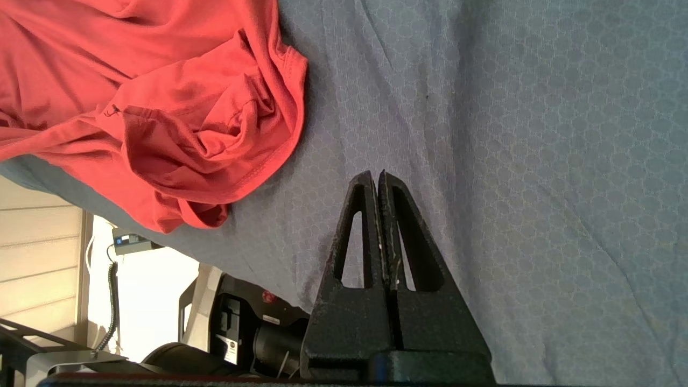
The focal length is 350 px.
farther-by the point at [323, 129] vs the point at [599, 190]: 0.061 m
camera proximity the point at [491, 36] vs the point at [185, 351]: the point at [491, 36]
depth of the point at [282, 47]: 0.223 m
